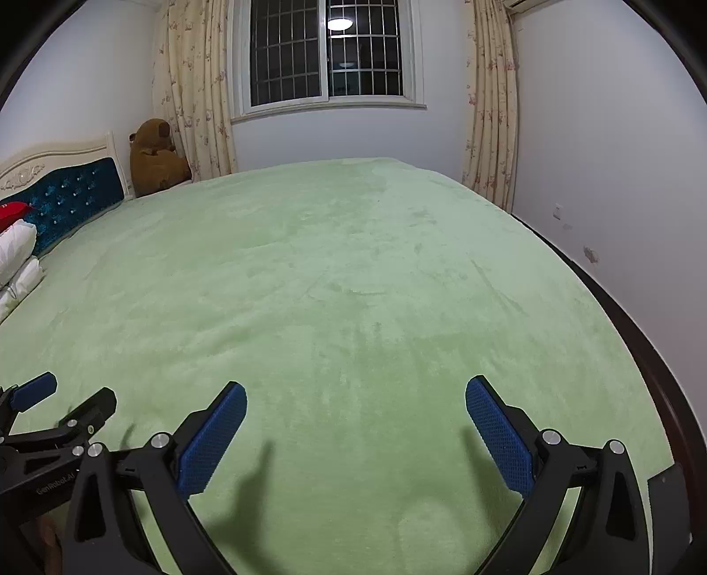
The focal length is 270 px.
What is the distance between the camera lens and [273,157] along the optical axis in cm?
183.6

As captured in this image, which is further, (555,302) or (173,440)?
(555,302)

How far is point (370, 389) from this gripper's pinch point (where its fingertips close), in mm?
30

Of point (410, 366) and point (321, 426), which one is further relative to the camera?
point (410, 366)

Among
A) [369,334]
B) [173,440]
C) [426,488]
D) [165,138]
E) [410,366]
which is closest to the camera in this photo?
[173,440]

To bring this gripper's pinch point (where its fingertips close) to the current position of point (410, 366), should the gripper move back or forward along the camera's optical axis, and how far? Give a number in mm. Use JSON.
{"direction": "forward", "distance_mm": 39}

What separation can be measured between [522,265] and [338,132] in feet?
6.482

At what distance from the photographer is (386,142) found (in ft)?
5.847

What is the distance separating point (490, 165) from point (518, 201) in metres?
0.358

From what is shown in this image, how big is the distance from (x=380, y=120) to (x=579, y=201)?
1495mm

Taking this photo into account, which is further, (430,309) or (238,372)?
(430,309)

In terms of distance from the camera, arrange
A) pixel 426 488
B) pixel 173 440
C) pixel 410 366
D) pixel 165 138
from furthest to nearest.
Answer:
pixel 165 138 > pixel 410 366 > pixel 426 488 > pixel 173 440

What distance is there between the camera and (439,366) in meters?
0.167

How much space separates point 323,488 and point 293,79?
2.597 meters

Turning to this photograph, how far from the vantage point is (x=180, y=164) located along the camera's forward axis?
166.5 cm

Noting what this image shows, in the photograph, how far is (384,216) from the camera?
43.0 centimetres

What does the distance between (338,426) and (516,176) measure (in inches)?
90.80

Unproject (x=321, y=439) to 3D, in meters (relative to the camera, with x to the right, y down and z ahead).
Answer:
(-0.018, 0.069, 0.130)

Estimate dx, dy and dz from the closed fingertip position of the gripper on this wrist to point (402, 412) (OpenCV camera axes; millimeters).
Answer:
(24, 21, 12)

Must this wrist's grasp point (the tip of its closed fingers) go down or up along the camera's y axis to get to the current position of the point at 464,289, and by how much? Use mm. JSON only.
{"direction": "up", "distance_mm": 54}

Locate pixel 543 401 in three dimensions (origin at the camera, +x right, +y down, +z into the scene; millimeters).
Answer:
(116, 58, 132)

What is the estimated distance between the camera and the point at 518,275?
0.254m

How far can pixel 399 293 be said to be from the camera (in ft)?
0.783

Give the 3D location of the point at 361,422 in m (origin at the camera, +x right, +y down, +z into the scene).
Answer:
(0.003, 0.062, 0.138)

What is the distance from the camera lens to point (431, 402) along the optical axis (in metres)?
0.145

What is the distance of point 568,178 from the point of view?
1158mm

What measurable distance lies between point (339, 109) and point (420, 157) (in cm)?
72.4
